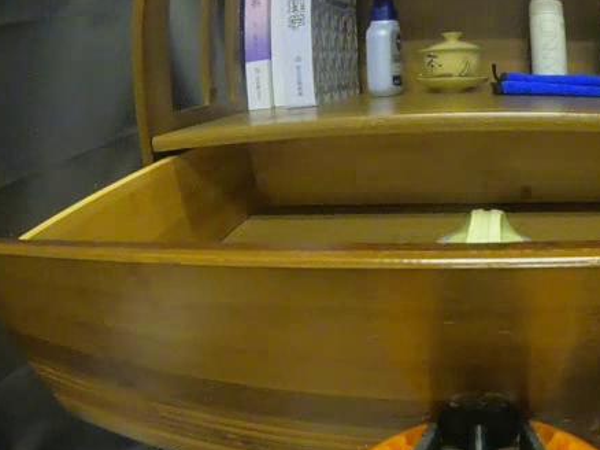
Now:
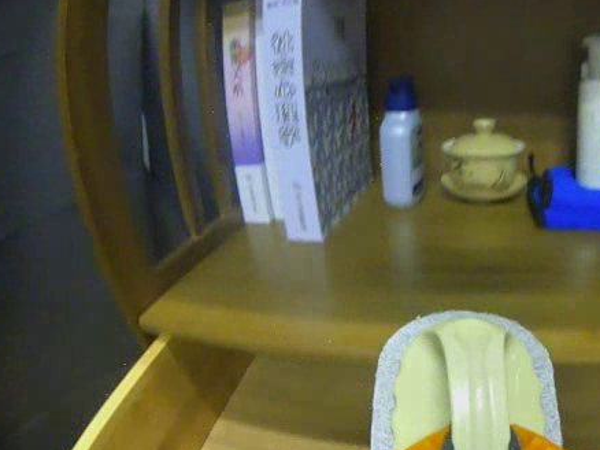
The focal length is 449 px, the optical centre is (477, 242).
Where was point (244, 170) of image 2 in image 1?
[253, 65]
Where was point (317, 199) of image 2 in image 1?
[313, 74]
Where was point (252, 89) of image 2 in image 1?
[267, 3]
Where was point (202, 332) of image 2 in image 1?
[208, 141]
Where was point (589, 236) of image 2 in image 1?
[541, 100]
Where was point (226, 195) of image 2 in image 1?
[236, 83]
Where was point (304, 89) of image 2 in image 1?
out of view
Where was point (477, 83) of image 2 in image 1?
[448, 16]
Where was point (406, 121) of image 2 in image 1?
[387, 26]
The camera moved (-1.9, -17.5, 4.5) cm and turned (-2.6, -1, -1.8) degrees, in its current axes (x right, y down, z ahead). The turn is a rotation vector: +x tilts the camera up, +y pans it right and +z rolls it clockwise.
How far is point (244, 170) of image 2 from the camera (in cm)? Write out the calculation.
Match in image 1: (253, 65)
Lens distortion: too large to triangulate
Depth ≈ 36.8 cm
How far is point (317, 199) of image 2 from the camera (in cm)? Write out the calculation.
Match in image 1: (313, 74)
Lens distortion: too large to triangulate
Depth ≈ 34.3 cm
